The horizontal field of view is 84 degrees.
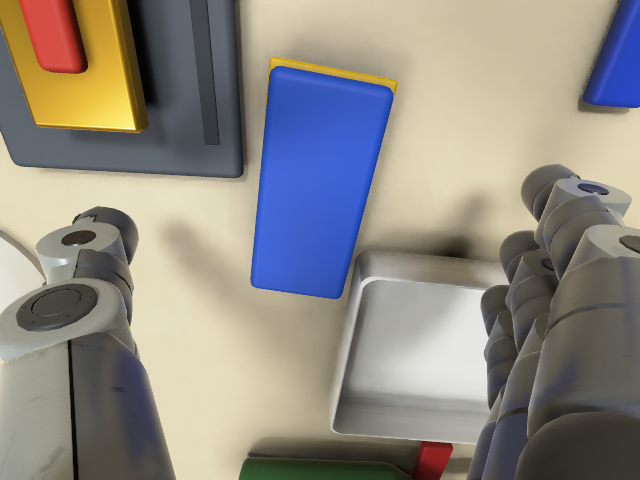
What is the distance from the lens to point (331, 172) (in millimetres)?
185

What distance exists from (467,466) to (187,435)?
29.1cm

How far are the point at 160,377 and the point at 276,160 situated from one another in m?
0.235

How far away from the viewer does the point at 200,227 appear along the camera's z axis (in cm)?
23.4

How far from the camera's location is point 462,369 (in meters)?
0.296

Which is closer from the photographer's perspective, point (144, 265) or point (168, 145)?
point (168, 145)

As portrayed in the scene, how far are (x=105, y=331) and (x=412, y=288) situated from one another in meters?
0.204

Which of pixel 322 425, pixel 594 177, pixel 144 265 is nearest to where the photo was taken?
pixel 594 177

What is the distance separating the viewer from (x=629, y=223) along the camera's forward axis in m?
0.229

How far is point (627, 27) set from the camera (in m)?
0.165

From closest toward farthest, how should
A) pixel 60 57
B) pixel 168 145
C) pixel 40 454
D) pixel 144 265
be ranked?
pixel 40 454 → pixel 60 57 → pixel 168 145 → pixel 144 265

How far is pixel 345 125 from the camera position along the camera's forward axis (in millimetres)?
173

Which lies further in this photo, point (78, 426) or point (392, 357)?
point (392, 357)

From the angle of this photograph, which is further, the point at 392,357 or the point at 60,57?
the point at 392,357

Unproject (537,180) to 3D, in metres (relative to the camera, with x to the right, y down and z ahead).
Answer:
(0.083, -0.023, 0.136)

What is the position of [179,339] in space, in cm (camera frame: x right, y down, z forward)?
(-11.3, 8.0, 28.6)

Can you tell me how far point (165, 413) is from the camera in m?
0.335

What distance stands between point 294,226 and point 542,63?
0.508 feet

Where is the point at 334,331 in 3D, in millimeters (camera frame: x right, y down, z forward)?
(11, 72, 280)

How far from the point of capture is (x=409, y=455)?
1.201 feet

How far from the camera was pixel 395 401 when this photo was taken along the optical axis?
1.038ft

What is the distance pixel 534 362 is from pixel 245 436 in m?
0.332

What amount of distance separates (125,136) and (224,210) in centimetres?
6.8
